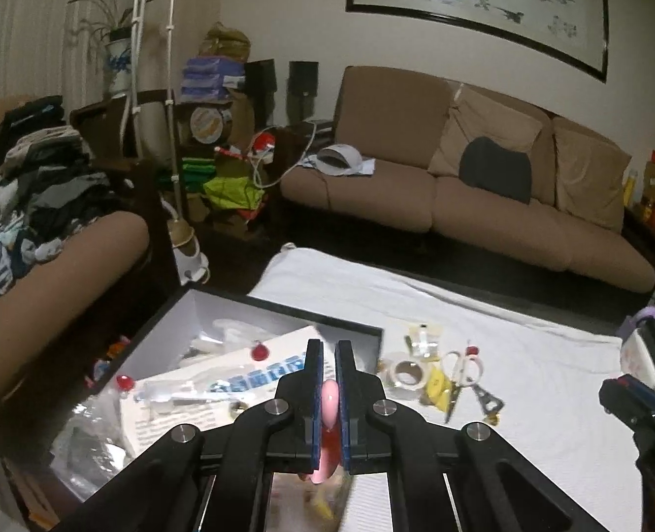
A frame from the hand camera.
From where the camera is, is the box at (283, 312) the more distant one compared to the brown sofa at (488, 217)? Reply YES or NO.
NO.
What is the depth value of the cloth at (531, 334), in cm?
The camera is 50.8 cm from the cloth at (531, 334).
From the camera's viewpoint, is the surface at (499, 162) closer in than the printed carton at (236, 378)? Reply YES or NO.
NO.
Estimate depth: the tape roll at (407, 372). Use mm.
Around 426 mm.
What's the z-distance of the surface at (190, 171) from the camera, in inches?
58.9 in.
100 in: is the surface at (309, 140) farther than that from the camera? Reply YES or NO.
NO.
